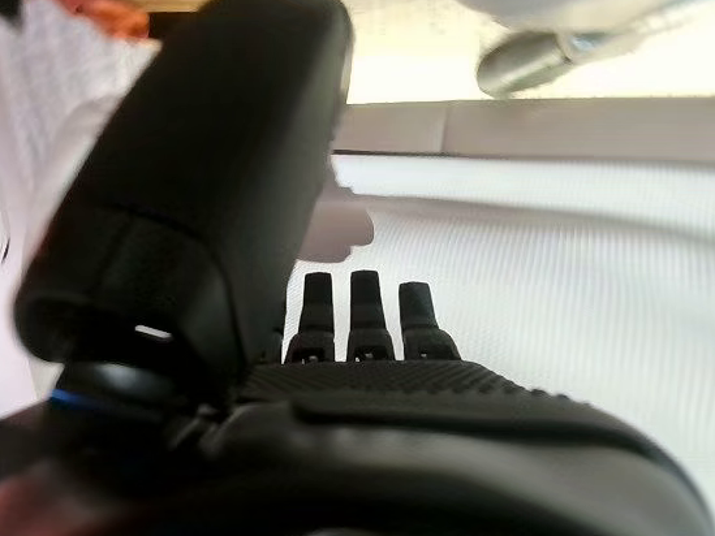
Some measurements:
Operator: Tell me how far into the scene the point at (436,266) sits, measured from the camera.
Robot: Approximately 30.1 cm.
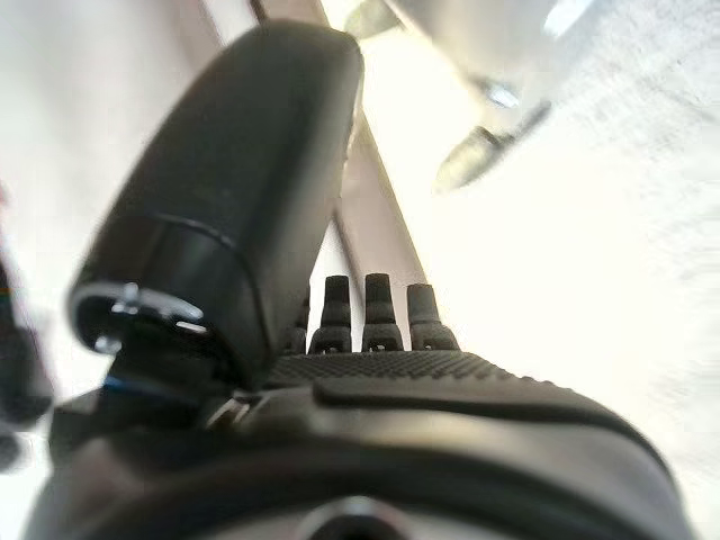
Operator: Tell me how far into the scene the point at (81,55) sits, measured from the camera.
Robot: Approximately 33.9 cm.
